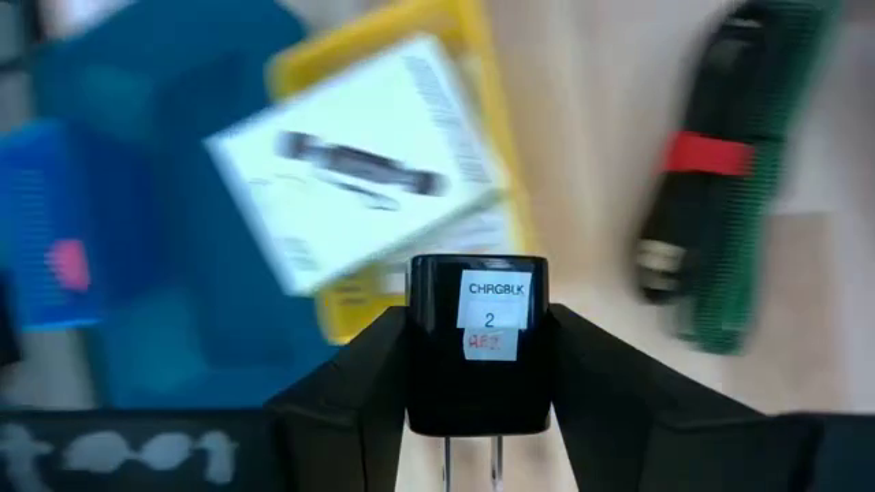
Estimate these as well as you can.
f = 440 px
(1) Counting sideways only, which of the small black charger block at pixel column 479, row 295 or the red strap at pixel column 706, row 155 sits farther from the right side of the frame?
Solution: the small black charger block
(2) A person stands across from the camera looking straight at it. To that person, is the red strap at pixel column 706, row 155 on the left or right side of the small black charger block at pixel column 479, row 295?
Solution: left
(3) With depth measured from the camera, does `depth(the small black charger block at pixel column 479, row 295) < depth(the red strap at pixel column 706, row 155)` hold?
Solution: yes
